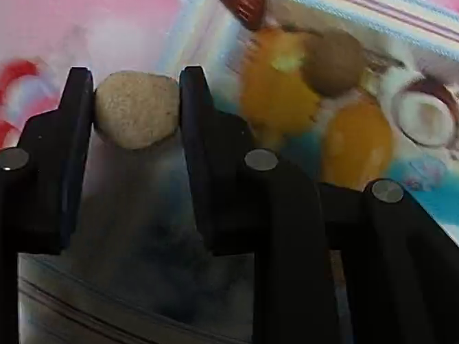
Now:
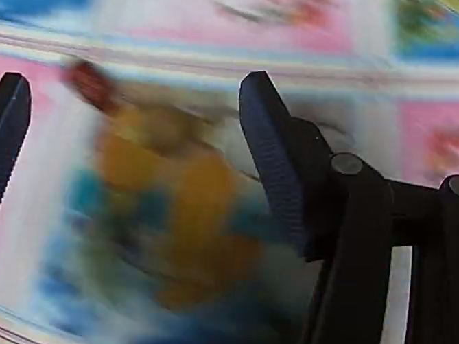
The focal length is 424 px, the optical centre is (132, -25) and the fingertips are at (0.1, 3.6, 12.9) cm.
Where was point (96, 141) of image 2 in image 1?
[236, 62]
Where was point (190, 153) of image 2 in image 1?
[349, 98]
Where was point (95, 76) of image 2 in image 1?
out of view
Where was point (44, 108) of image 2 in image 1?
[171, 10]
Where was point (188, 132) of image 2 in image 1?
[354, 72]
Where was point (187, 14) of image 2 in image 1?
out of view
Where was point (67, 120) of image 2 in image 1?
[201, 29]
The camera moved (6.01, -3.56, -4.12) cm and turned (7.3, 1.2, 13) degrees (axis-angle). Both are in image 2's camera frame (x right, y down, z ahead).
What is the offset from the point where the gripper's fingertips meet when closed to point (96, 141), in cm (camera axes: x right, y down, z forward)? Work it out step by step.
Match in image 1: (236, 62)
Lens distortion: significant, but it mostly cancels in the depth
Without the rotation = (236, 62) rotated by (-7.3, -1.2, -13) degrees = (253, 93)
Shift in x = 253 - 96 = 157 px
Pixels from centre = 253 - 132 = 121 px
Depth = (focal length * move right - pixels from centre * move ahead) / shift = (424 * 6.01 - 121 * (-4.12)) / 157 = (2548.24 - (-498.52)) / 157 = 3046.76 / 157 = 19.4 cm
Right of the camera: about -1.8 cm
Down from the camera: about 8.1 cm
Offset = (right, down, depth) - fingertips = (-1.8, 8.1, 19.4) - (0.1, 3.6, 12.9) = (-1.9, 4.5, 6.5) cm
Would the fingertips close on that exact spot? no
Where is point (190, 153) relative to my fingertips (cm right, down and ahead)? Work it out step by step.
Match in image 1: (349, 98)
Lens distortion: too large to triangulate
Estimated depth: about 17.3 cm
Right of the camera: about 2.5 cm
Down from the camera: about 7.8 cm
Offset = (right, down, depth) - fingertips = (2.5, 7.8, 17.3) - (0.1, 3.6, 12.9) = (2.4, 4.2, 4.4) cm
Would the fingertips close on that exact spot? no
